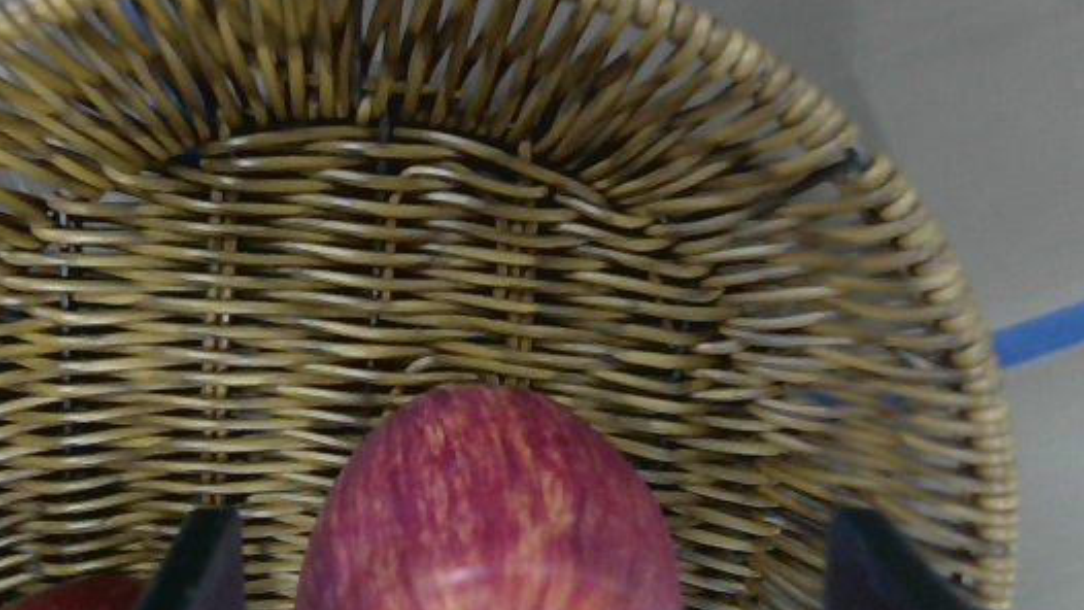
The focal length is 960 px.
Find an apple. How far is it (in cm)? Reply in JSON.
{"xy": [491, 565], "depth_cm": 16.1}
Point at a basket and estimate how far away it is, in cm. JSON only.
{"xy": [114, 262], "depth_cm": 19.8}
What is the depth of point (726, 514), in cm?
22.5
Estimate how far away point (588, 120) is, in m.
0.184
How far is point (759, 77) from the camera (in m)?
0.156
